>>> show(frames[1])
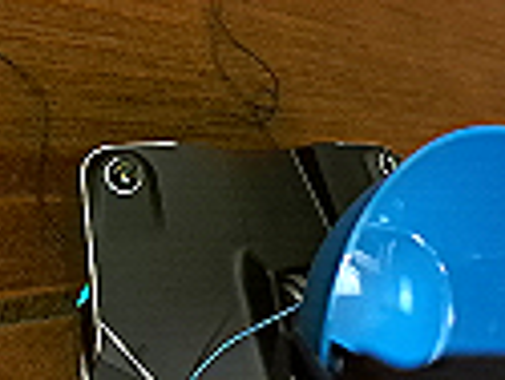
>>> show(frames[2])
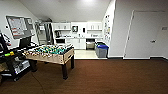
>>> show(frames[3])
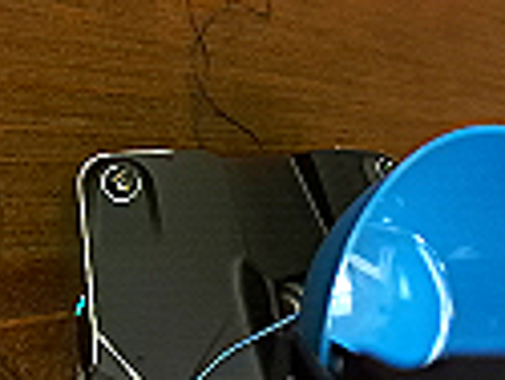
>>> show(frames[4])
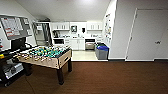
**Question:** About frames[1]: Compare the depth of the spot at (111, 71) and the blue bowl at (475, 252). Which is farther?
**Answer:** spot at (111, 71)

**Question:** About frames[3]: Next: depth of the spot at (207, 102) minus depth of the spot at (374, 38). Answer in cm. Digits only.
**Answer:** -24.6

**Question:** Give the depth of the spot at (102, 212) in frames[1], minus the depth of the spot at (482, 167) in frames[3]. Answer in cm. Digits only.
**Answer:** 30.2

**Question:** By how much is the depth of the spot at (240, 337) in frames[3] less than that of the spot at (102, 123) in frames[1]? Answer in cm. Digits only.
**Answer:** 32.9

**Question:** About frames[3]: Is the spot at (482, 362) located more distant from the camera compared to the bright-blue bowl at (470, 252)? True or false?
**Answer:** false

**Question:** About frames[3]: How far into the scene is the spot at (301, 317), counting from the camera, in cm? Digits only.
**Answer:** 16.9

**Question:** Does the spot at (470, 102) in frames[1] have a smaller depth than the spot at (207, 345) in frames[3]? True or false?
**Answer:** false

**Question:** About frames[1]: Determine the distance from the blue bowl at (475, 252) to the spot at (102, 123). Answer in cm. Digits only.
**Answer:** 79.8

